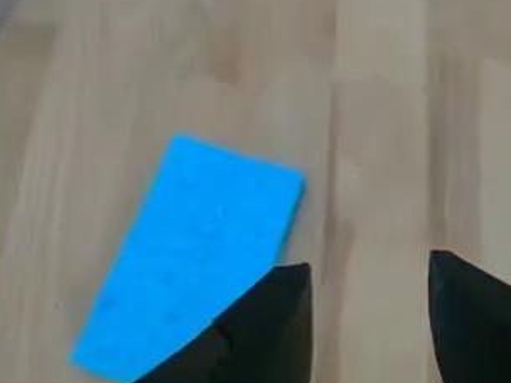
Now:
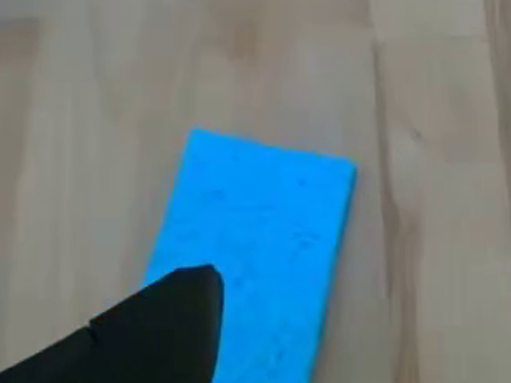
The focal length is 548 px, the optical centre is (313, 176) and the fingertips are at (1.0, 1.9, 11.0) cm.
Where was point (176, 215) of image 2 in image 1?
[152, 206]
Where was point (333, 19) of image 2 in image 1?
[302, 58]
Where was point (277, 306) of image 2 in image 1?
[223, 287]
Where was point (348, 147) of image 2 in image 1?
[300, 163]
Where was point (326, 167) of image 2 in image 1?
[279, 177]
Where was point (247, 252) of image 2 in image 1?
[208, 242]
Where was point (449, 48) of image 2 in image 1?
[395, 94]
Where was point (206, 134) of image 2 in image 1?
[186, 140]
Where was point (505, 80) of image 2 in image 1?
[436, 124]
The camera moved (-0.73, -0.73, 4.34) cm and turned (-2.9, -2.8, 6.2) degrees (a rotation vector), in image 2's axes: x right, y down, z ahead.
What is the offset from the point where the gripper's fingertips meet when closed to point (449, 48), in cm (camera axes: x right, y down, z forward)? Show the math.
Same point in image 1: (395, 94)
Lens distortion: small
Corrected for the turn = (395, 94) rotated by (2.9, 2.8, -6.2) degrees = (412, 55)
Parallax in x = 412 - 449 = -37 px
Pixels from centre = 412 - 313 = 99 px
Depth = (focal length × move right - pixels from centre × move ahead) / parallax = (548 × (-0.73) - 99 × 4.34) / (-37) = (-400.04 - 429.66) / (-37) = -829.7 / (-37) = 22.4 cm
Right of the camera = (x - centre x) × depth / focal length = (449 - 313) × 22.4 / 548 = 5.6 cm
Down from the camera = (y - centre y) × depth / focal length = (48 - 176) × 22.4 / 548 = -5.2 cm
From the fingertips = (right, down, depth) - fingertips = (5.6, -5.2, 22.4) - (1.0, 1.9, 11.0) = (4.6, -7.1, 11.4) cm
Would closing now pinch that exact spot? no
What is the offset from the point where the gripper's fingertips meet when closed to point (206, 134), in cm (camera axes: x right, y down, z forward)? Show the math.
Same point in image 1: (186, 140)
Lens distortion: small, but there's too little parallax to triangulate reliably
Depth by eye ≈ 19.5 cm
Right of the camera = (x - centre x) × depth / focal length = (206 - 313) × 19.5 / 548 = -3.8 cm
Down from the camera = (y - centre y) × depth / focal length = (134 - 176) × 19.5 / 548 = -1.5 cm
From the fingertips = (right, down, depth) - fingertips = (-3.8, -1.5, 19.5) - (1.0, 1.9, 11.0) = (-4.8, -3.4, 8.5) cm
Would closing now pinch that exact spot? no
